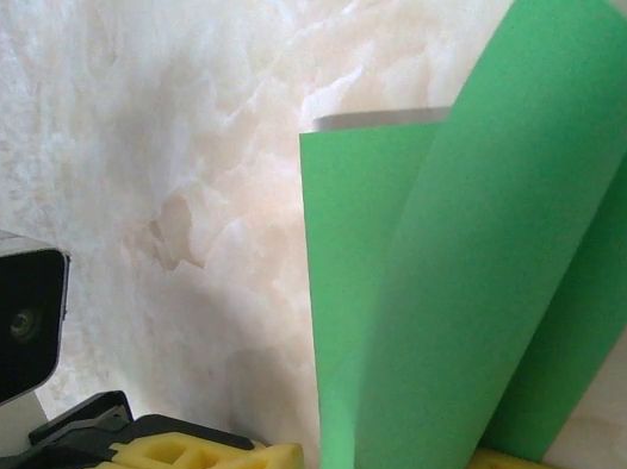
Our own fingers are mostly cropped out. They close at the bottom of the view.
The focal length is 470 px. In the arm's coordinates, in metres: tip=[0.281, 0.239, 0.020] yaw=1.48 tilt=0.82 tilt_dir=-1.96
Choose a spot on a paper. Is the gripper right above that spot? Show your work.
Paper: pixel (500, 237)
Spot straight below the gripper: (383, 467)
Gap right in the picture: about 0.027 m
Gap up in the picture: about 0.049 m
Picture right, in the arm's axes = (cos(yaw), sin(yaw)) = (cos(1.48), sin(1.48)) = (0.091, 0.996)
Picture up, in the arm's axes = (-sin(yaw), cos(yaw)) = (-0.996, 0.091)
Move = gap right * picture right + gap up * picture up = 0.027 * (0.091, 0.996) + 0.049 * (-0.996, 0.091) = (-0.046, 0.031) m
New position = tip + move = (0.281, 0.239) + (-0.046, 0.031) = (0.235, 0.270) m
Distance to move = sqrt((-0.046)^2 + 0.031^2) = 0.055 m
Lined up (within 0.02 m)? 0.055 >= 0.02, so no
